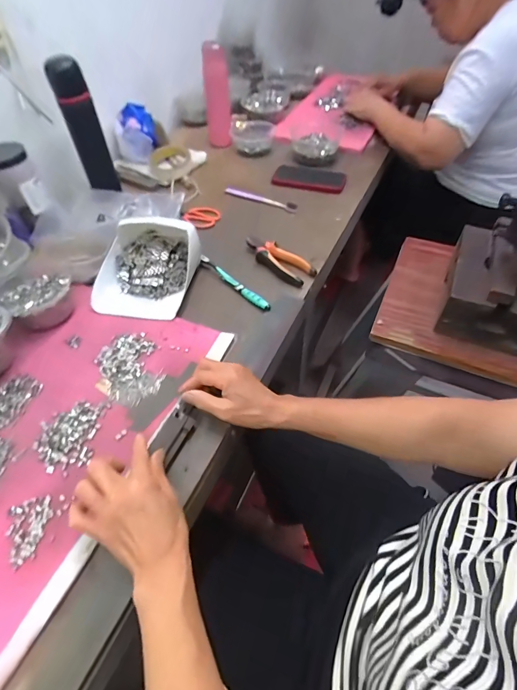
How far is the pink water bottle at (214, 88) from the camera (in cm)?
94.6
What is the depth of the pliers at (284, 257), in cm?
66.6
